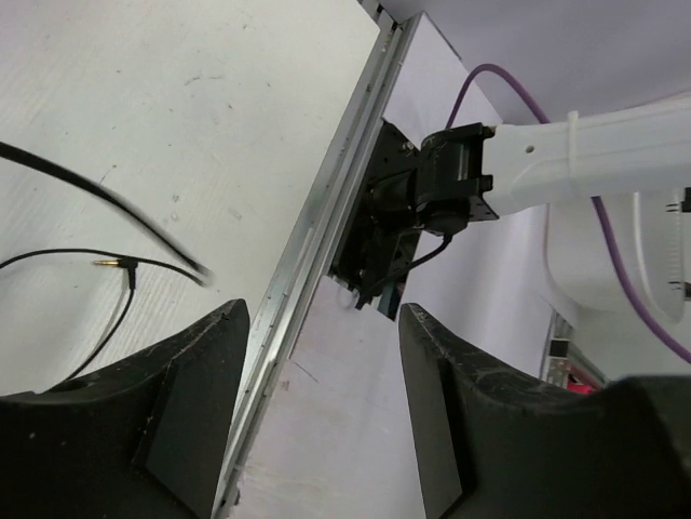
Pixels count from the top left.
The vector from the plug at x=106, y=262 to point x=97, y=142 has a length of 86 mm.
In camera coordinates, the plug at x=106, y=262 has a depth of 298 mm.
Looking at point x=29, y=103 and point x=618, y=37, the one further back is point x=618, y=37.
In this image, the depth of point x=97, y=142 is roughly 301 mm.
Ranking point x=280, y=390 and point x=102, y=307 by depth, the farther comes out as point x=280, y=390.
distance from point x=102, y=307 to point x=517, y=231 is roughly 619 mm
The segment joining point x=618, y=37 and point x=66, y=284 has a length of 651 mm.
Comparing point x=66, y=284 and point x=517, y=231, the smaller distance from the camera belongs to point x=66, y=284.
